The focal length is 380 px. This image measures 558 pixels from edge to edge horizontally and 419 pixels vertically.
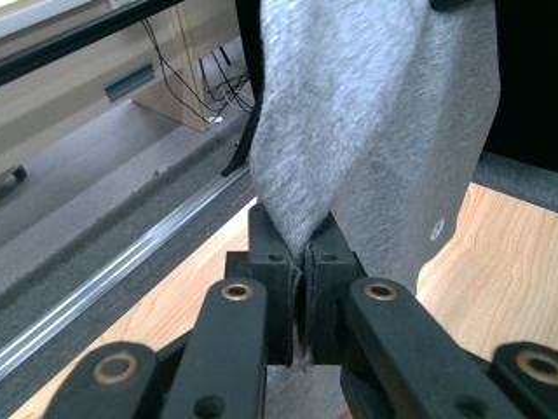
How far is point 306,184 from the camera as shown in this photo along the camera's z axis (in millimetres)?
92

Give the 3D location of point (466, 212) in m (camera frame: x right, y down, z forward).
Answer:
(0.251, 0.004, 0.530)

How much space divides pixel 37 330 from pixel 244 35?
1222 mm

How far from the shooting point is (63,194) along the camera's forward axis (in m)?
1.477

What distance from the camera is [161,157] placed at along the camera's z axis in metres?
1.609

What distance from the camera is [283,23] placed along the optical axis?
0.268ft

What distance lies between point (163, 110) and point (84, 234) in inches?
30.83

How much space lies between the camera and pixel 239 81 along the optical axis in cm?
201.8

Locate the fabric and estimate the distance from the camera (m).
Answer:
(365, 112), 0.094 m

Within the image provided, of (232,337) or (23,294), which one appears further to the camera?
(23,294)

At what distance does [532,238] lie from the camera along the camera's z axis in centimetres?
49.6

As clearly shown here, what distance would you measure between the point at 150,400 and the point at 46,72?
4.339ft

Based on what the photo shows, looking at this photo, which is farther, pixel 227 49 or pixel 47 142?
pixel 227 49

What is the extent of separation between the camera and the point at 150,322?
1.453 ft

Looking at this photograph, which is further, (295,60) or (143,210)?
(143,210)

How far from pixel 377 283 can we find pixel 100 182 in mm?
1634

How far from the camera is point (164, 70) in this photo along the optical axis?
1450 millimetres

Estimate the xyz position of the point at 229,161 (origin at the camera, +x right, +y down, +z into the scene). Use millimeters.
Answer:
(-211, -202, 1582)
